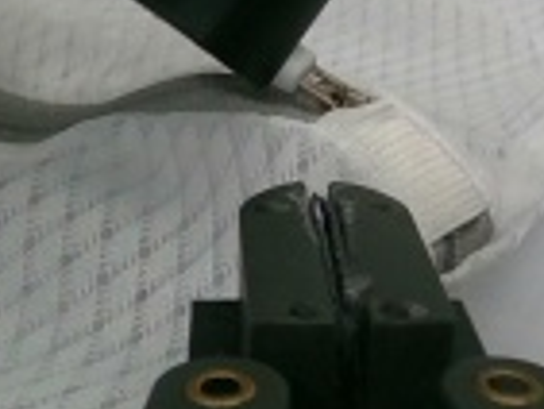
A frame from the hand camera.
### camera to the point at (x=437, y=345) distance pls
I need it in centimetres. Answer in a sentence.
The depth of the point at (x=437, y=345) is 7.6 cm.

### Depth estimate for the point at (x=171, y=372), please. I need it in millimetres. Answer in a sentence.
The point at (x=171, y=372) appears at a camera distance of 72 mm.

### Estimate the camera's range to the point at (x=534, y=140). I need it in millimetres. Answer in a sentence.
From where the picture was taken, the point at (x=534, y=140) is about 184 mm away.

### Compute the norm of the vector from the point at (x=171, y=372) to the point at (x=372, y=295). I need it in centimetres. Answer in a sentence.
In the real scene, the point at (x=171, y=372) and the point at (x=372, y=295) are separated by 2.1 cm, point to point.

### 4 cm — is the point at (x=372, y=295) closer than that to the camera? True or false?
false

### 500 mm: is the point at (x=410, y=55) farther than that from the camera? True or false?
false

